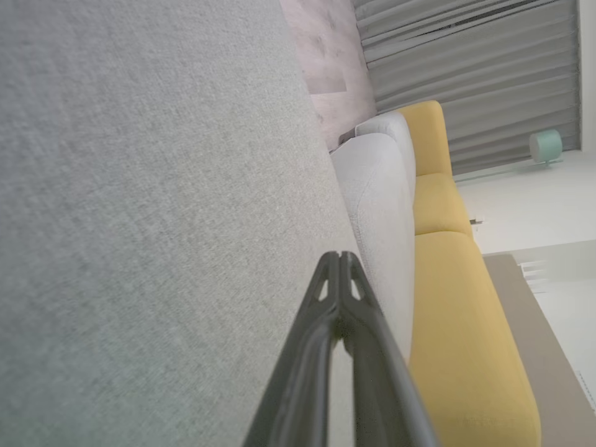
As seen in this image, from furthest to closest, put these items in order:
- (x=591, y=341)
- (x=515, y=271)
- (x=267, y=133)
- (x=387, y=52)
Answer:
(x=387, y=52), (x=515, y=271), (x=591, y=341), (x=267, y=133)

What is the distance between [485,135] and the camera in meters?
3.14

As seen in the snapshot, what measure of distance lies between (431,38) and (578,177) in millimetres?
1964

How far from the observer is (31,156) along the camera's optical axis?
117mm

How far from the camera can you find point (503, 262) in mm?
1662

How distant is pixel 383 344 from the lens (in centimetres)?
6.3

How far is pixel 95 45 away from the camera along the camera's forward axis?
0.14 m

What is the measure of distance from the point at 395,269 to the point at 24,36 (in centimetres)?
78.1

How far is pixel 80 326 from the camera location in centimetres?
12.0

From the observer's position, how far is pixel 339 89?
2034 mm

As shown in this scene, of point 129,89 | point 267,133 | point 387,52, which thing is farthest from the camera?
point 387,52

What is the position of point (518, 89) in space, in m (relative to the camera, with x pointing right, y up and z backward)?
(2.262, 1.402, -2.869)

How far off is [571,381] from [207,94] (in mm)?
1414

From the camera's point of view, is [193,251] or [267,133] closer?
[193,251]

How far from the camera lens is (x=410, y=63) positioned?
314.5cm

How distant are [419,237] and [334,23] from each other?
1700mm

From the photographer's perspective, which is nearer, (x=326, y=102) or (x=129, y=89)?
(x=129, y=89)

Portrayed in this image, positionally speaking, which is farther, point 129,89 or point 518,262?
point 518,262

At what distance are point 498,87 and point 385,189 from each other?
3.04 metres

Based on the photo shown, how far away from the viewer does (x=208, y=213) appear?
0.18 meters

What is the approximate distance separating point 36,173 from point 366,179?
0.75m

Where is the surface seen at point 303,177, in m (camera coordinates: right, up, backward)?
(0.007, 0.047, -0.313)

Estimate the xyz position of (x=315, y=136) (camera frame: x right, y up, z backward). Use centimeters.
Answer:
(2.2, 10.7, -37.6)
